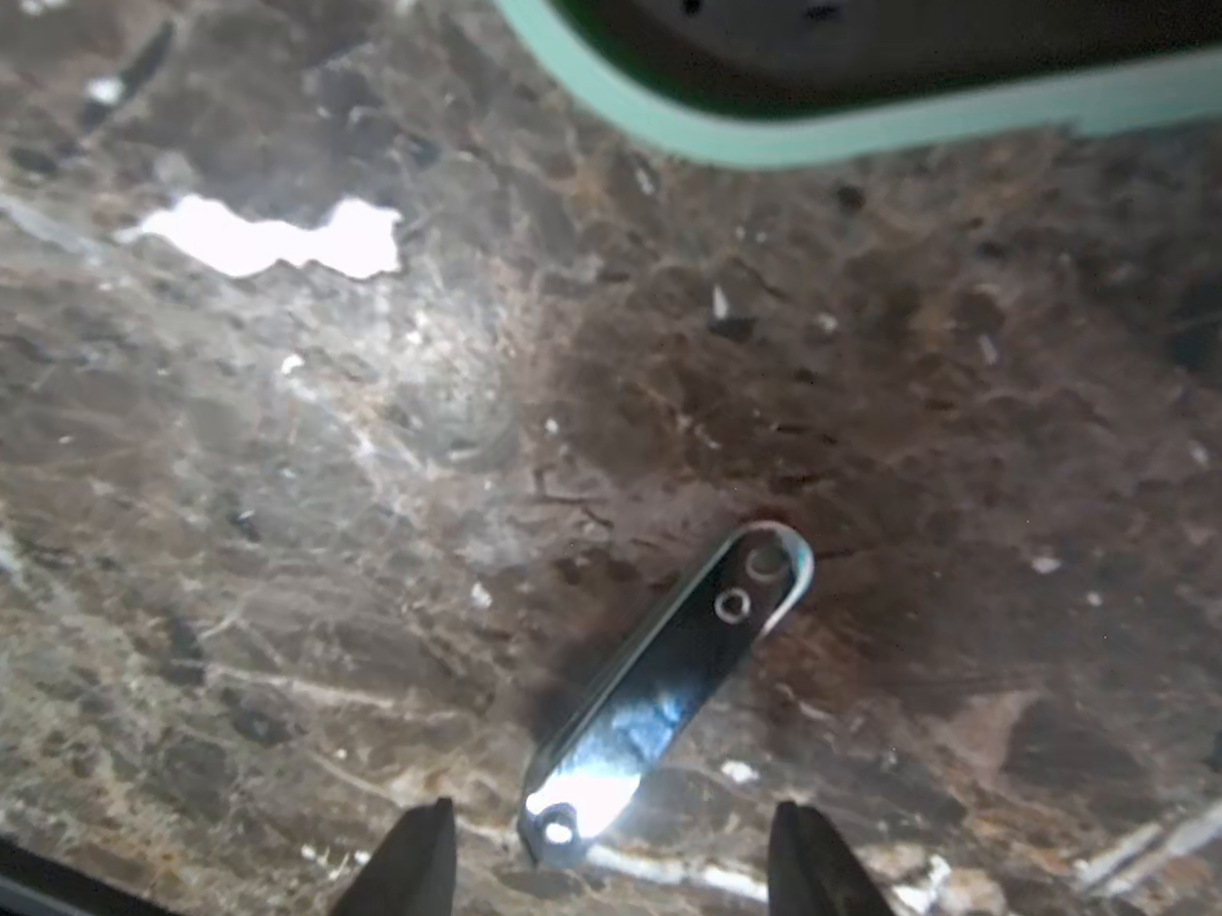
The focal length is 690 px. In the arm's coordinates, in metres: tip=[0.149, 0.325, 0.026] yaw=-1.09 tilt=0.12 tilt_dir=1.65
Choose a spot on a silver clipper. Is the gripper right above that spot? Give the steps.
Silver clipper: pixel (673, 682)
Spot straight below the gripper: (616, 806)
Error right in the image ≈ 0.007 m
Error up in the image ≈ 0.019 m
Image right, in the arm's axes = (cos(yaw), sin(yaw)) = (cos(-1.09), sin(-1.09)) = (0.462, -0.887)
Image up, in the arm's axes = (-sin(yaw), cos(yaw)) = (0.887, 0.462)
Move = error right × image right + error up × image up = 0.007 × (0.462, -0.887) + 0.019 × (0.887, 0.462) = (0.020, 0.003) m
Target = tip + move = (0.149, 0.325) + (0.020, 0.003) = (0.169, 0.328) m
Length of the move = √(0.020² + 0.003²) = 0.02022 m
Lined up (within 0.02 m)? 0.02022 ≥ 0.02, so no
